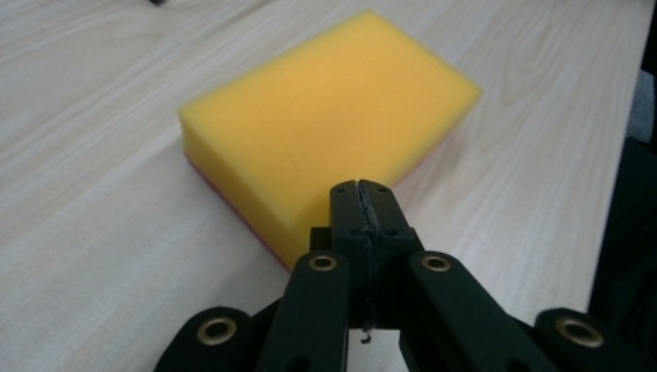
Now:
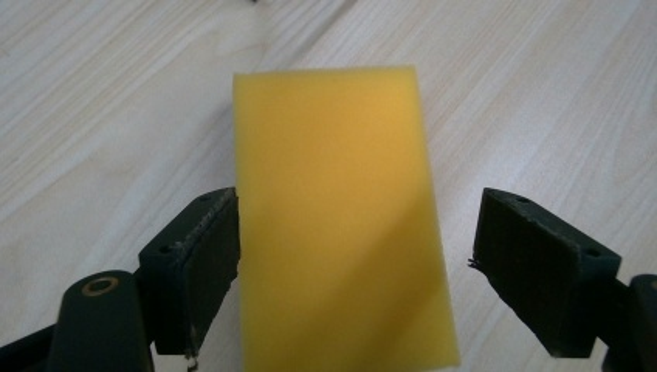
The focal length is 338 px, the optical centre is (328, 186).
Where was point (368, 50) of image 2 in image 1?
[257, 45]
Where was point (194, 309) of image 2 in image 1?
on the gripper
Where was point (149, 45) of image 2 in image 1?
[43, 25]
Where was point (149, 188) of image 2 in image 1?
[4, 137]
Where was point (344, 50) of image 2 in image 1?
[236, 43]
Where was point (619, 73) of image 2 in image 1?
[473, 75]
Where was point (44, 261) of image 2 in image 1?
out of view
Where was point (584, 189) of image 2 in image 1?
[458, 156]
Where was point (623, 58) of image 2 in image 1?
[475, 65]
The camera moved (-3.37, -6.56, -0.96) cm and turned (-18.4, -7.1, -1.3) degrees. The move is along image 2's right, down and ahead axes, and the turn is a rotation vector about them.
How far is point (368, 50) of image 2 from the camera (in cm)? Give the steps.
Same point in image 1: (257, 45)
Lens distortion: small
Corrected for the turn = (257, 45) rotated by (18.4, 7.1, 1.3) degrees = (295, -105)
Shift in y = -105 - 50 = -155 px
Pixels from centre = -105 - 186 = -291 px
Depth = (focal length * move down - pixels from centre * move ahead) / shift = (338 * (-6.56) - (-291) * (-0.96)) / (-155) = (-2217.28 - 279.36) / (-155) = -2496.64 / (-155) = 16.1 cm
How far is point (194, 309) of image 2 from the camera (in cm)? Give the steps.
Same point in image 1: it moves with the camera, so can't triangulate
Depth: about 6.8 cm
